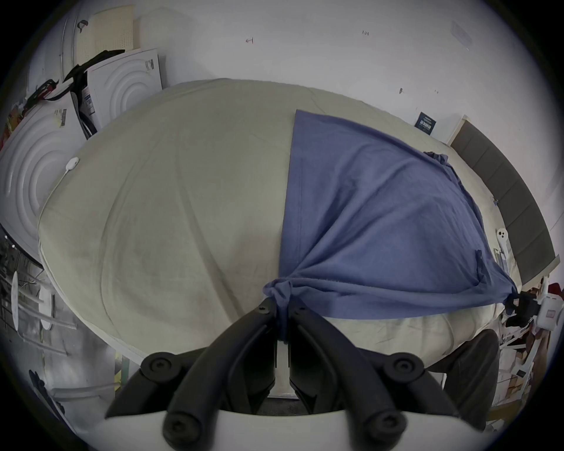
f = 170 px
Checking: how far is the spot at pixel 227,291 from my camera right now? 14.7 cm
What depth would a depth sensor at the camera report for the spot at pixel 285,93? 52.0 cm
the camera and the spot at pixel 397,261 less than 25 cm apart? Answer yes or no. yes
